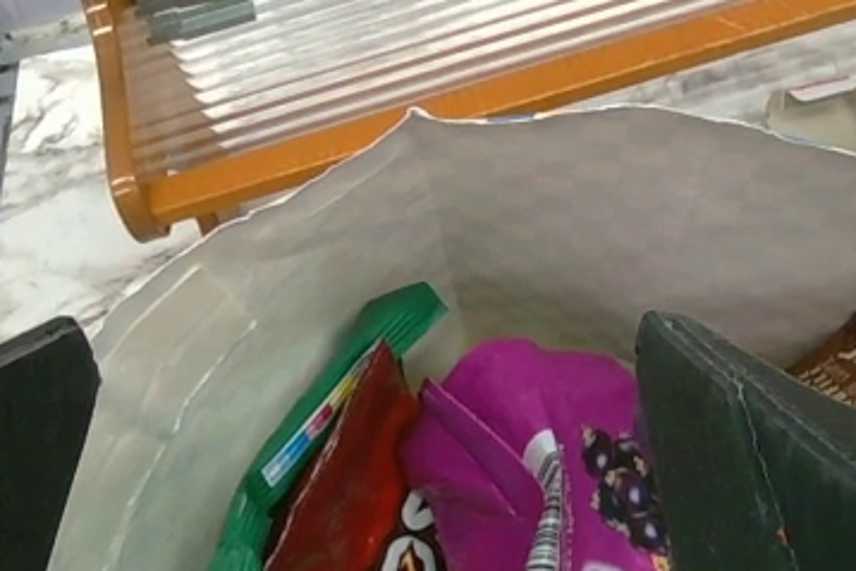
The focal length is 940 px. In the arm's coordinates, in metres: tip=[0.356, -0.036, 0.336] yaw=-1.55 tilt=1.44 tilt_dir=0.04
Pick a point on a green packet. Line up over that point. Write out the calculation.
Green packet: at (395, 318)
Going straight down, the gripper lands at: (464, 556)
Error right in the picture ≈ -0.016 m
Error up in the picture ≈ 0.064 m
Picture right, in the arm's axes = (cos(yaw), sin(yaw)) = (cos(-1.55), sin(-1.55)) = (0.021, -1.000)
Picture up, in the arm's axes = (-sin(yaw), cos(yaw)) = (1.000, 0.021)
Move = error right × picture right + error up × picture up = -0.016 × (0.021, -1.000) + 0.064 × (1.000, 0.021) = (0.064, 0.017) m
Target = tip + move = (0.356, -0.036) + (0.064, 0.017) = (0.420, -0.019) m
Distance to move = √(0.064² + 0.017²) = 0.066 m
Lined up before moving (within 0.02 m)? 0.066 ≥ 0.02, so no
